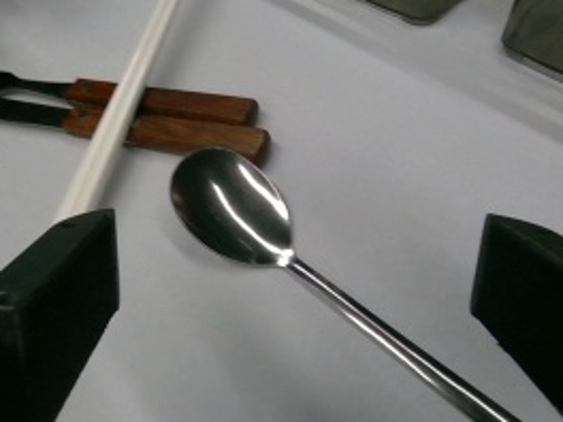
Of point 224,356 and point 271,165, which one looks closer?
point 224,356

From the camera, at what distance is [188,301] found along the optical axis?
0.156 m

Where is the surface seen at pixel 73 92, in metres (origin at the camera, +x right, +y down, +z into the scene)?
(-0.100, -0.057, 0.215)

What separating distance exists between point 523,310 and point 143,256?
0.124m

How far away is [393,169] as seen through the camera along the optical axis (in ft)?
0.592

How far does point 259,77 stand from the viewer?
0.722ft

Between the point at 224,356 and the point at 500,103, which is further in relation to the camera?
the point at 500,103

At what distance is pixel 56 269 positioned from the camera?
67mm

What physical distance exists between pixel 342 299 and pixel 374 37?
13.9 cm

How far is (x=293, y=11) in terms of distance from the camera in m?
0.248

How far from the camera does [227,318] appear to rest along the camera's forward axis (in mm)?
152

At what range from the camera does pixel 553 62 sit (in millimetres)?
197

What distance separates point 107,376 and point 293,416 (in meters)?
0.060

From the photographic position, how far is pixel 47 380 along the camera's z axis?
2.57 inches

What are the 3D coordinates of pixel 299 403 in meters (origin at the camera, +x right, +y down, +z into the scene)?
(0.005, 0.055, 0.135)

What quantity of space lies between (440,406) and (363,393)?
21mm

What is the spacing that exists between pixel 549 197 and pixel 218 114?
0.127 meters

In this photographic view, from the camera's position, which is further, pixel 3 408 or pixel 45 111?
pixel 45 111

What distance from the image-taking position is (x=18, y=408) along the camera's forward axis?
0.200 feet

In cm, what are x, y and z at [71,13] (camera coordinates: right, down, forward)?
(-13.1, -12.3, 27.7)

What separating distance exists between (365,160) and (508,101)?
6.6cm

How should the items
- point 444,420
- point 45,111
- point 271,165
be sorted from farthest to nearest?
point 45,111 → point 271,165 → point 444,420

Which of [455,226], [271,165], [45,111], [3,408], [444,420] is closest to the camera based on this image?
[3,408]
